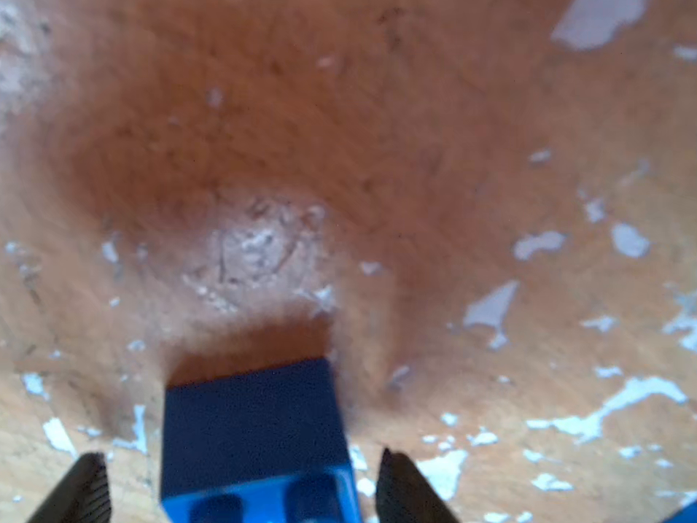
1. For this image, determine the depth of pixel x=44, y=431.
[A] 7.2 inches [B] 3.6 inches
B
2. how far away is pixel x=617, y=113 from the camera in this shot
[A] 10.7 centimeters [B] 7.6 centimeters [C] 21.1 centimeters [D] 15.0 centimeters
B
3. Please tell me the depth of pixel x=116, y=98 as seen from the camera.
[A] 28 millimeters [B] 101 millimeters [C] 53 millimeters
C
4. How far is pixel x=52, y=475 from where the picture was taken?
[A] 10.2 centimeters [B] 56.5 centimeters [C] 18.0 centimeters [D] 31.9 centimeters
A
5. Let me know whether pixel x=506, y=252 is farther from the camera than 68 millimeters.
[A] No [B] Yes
B
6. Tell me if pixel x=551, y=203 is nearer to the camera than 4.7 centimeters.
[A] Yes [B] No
B
